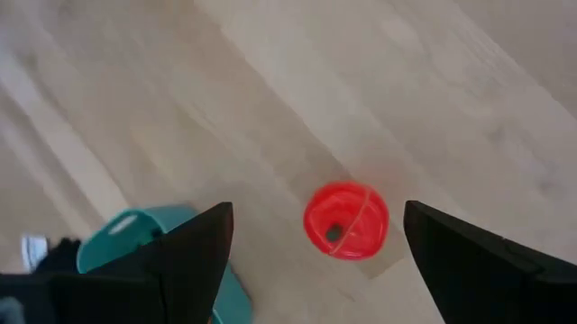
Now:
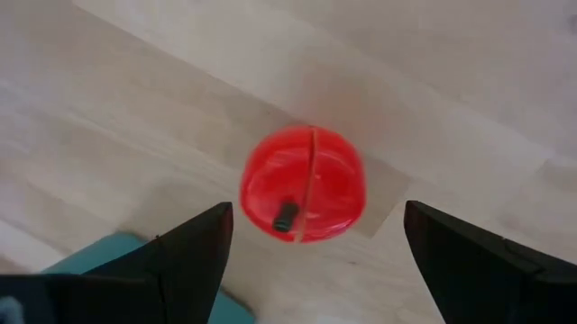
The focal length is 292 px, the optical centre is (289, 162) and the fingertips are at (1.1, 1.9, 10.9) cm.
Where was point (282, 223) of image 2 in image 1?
[330, 237]
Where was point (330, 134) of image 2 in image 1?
[376, 193]
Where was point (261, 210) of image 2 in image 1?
[318, 225]
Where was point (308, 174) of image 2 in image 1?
[356, 212]
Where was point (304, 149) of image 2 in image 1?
[359, 197]
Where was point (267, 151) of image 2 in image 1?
[334, 189]
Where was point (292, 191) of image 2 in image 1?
[342, 219]
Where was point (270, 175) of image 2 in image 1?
[332, 205]
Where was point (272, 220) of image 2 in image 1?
[324, 233]
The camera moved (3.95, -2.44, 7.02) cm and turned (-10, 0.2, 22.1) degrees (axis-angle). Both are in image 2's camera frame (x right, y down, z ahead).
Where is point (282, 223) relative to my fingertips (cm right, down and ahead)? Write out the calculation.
Same point in image 1: (330, 237)
Lens distortion: small
Without the rotation = (330, 237) rotated by (10, -0.2, -22.1) degrees = (343, 166)
Parallax in x = 343 − 282 = 61 px
Pixels from centre = 343 − 289 = 54 px
Depth = (focal length × move right − pixels from centre × move ahead) ÷ parallax = (292 × 3.95 − 54 × 7.02) ÷ 61 = (1153.4 − 379.08) ÷ 61 = 774.32 ÷ 61 = 12.7 cm
Right of the camera = (x − centre x) × depth ÷ focal length = (282 − 289) × 12.7 ÷ 292 = -0.3 cm
Down from the camera = (y − centre y) × depth ÷ focal length = (223 − 162) × 12.7 ÷ 292 = 2.7 cm
Offset = (right, down, depth) − fingertips = (-0.3, 2.7, 12.7) − (1.1, 1.9, 10.9) = (-1.4, 0.8, 1.8) cm
Between the fingers? maybe
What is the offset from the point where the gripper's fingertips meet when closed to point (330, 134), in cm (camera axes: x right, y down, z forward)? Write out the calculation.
Same point in image 1: (376, 193)
Lens distortion: small
Without the rotation = (376, 193) rotated by (10, -0.2, -22.1) degrees = (371, 108)
Parallax in x = 371 − 330 = 41 px
Pixels from centre = 371 − 289 = 82 px
Depth = (focal length × move right − pixels from centre × move ahead) ÷ parallax = (292 × 3.95 − 82 × 7.02) ÷ 41 = (1153.4 − 575.64) ÷ 41 = 577.76 ÷ 41 = 14.1 cm
Right of the camera = (x − centre x) × depth ÷ focal length = (330 − 289) × 14.1 ÷ 292 = 2.0 cm
Down from the camera = (y − centre y) × depth ÷ focal length = (134 − 162) × 14.1 ÷ 292 = -1.4 cm
Offset = (right, down, depth) − fingertips = (2.0, -1.4, 14.1) − (1.1, 1.9, 10.9) = (0.9, -3.3, 3.2) cm
Between the fingers? no
